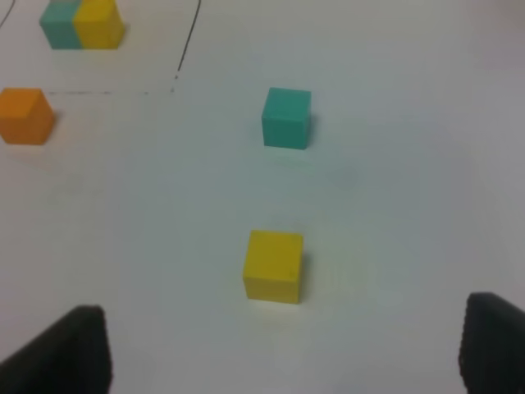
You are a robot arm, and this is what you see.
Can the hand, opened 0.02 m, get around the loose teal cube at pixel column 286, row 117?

No

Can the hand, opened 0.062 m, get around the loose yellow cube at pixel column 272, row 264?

Yes

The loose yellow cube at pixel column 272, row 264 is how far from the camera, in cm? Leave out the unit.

32.0

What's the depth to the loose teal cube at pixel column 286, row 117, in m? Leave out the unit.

0.406

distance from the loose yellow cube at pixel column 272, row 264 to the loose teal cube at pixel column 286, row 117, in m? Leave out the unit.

0.140

